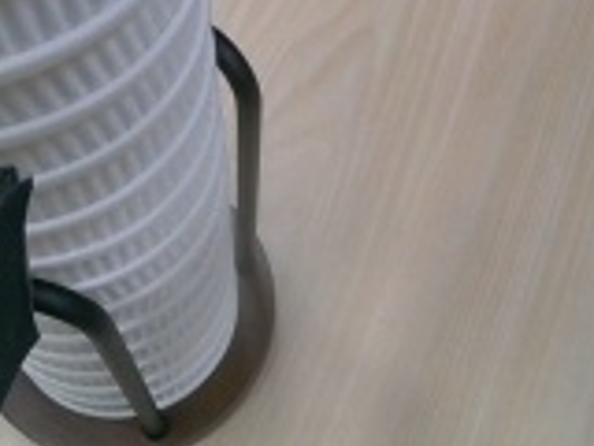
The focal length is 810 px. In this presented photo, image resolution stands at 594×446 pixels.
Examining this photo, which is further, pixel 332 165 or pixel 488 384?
pixel 332 165

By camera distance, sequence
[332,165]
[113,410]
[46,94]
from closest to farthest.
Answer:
[46,94]
[113,410]
[332,165]

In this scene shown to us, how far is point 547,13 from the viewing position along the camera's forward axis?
376 mm

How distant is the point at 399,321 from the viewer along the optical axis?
301 mm

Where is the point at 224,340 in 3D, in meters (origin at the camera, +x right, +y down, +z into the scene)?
(-0.024, 0.038, 0.271)

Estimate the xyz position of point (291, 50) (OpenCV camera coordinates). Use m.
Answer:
(-0.003, -0.078, 0.357)

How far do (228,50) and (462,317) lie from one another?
0.154 metres

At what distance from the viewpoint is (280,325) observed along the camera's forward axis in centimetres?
29.8

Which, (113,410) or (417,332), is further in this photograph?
(417,332)

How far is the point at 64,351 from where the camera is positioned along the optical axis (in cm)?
20.6

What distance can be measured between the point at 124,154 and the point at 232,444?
16.1 cm

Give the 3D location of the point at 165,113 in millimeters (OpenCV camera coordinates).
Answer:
(-24, -20, 143)

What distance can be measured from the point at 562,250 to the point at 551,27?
0.378 ft

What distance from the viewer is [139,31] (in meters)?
0.123

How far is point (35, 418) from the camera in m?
0.267

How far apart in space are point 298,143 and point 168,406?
0.402 ft

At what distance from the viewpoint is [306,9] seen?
1.211 feet

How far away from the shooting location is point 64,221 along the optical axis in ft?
0.482

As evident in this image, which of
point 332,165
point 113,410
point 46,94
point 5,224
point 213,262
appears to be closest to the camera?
point 5,224

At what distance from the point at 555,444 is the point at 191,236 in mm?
164

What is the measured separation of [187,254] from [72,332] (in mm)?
33

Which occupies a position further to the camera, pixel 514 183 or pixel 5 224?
pixel 514 183

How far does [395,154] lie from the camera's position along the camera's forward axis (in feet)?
1.098
